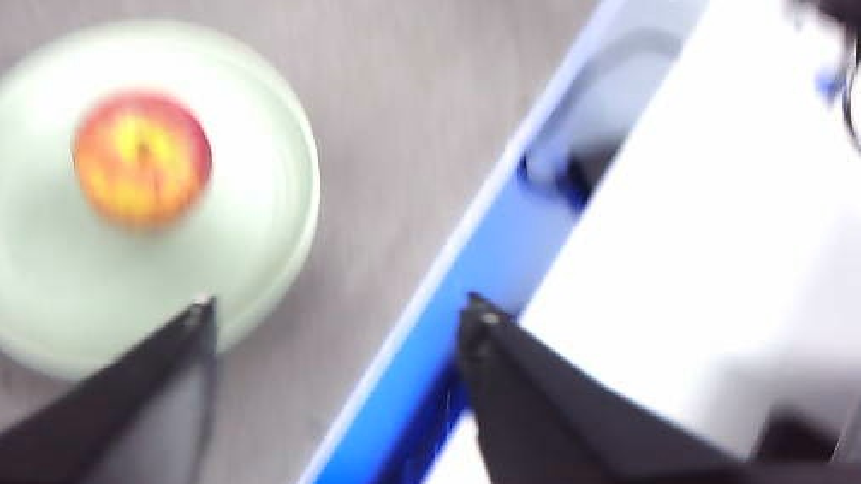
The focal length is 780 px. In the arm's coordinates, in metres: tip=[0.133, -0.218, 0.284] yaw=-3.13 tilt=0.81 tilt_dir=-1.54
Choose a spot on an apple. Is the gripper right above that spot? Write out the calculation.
Apple: pixel (141, 158)
Going straight down, the gripper lands at: (355, 466)
Offset right in the image ≈ -0.103 m
Offset up in the image ≈ 0.137 m
Image right, in the arm's axes = (cos(yaw), sin(yaw)) = (cos(-3.13), sin(-3.13)) = (-1.000, -0.012)
Image up, in the arm's axes = (-sin(yaw), cos(yaw)) = (0.012, -1.000)
Move = offset right × image right + offset up × image up = -0.103 × (-1.000, -0.012) + 0.137 × (0.012, -1.000) = (0.105, -0.136) m
Target = tip + move = (0.133, -0.218) + (0.105, -0.136) = (0.238, -0.354) m
Distance to move = √(0.105² + (-0.136)²) = 0.172 m
Lined up (within 0.02 m)? 0.172 ≥ 0.02, so no
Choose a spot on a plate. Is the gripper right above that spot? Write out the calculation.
Plate: pixel (38, 267)
Going straight down, the gripper lands at: (355, 466)
Offset right in the image ≈ -0.170 m
Offset up in the image ≈ 0.102 m
Image right, in the arm's axes = (cos(yaw), sin(yaw)) = (cos(-3.13), sin(-3.13)) = (-1.000, -0.012)
Image up, in the arm's axes = (-sin(yaw), cos(yaw)) = (0.012, -1.000)
Move = offset right × image right + offset up × image up = -0.170 × (-1.000, -0.012) + 0.102 × (0.012, -1.000) = (0.171, -0.100) m
Target = tip + move = (0.133, -0.218) + (0.171, -0.100) = (0.304, -0.318) m
Distance to move = √(0.171² + (-0.100)²) = 0.198 m
Lined up (within 0.02 m)? 0.198 ≥ 0.02, so no
